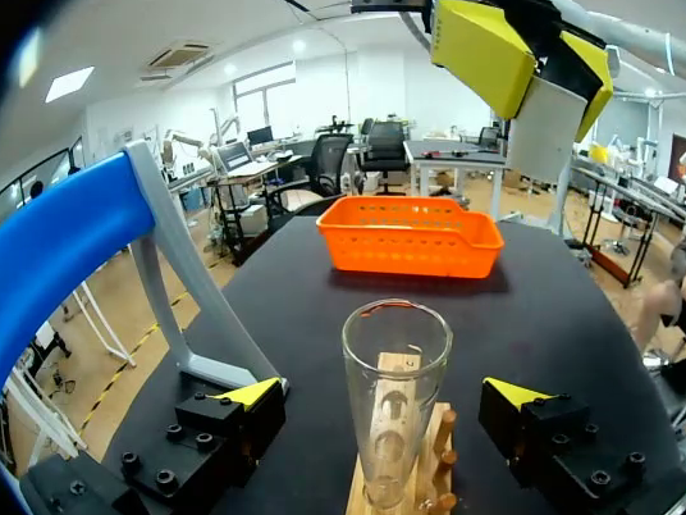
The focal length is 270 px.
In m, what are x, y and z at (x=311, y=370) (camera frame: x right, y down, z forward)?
(-0.038, 0.126, 0.287)

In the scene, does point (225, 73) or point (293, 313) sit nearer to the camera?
point (293, 313)

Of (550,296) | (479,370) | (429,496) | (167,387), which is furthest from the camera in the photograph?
(550,296)

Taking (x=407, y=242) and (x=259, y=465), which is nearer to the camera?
(x=259, y=465)

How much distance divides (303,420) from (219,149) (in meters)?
2.082

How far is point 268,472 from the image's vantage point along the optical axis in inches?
7.17

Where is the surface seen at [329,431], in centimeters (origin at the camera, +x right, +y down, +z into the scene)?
(-1.8, 16.1, 21.8)

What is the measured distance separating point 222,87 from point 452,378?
6996 mm

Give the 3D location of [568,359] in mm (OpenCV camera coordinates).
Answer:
(272, 120, 228)

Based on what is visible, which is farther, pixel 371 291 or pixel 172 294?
pixel 172 294

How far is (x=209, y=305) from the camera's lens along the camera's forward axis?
20.4 centimetres

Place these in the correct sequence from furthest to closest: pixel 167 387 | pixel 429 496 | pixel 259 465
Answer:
pixel 167 387
pixel 259 465
pixel 429 496

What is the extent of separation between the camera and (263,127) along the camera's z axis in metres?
5.430

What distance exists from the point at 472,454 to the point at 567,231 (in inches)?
101.48

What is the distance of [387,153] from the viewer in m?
3.053

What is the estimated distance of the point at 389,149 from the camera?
9.970ft

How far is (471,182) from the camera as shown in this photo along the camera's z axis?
390.0 cm

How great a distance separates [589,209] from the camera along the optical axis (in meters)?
2.770

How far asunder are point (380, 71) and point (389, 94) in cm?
50.5

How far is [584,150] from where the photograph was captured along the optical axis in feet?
10.723

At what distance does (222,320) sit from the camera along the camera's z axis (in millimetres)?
212

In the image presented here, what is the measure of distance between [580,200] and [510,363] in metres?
4.809

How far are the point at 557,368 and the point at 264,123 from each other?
6.368 m
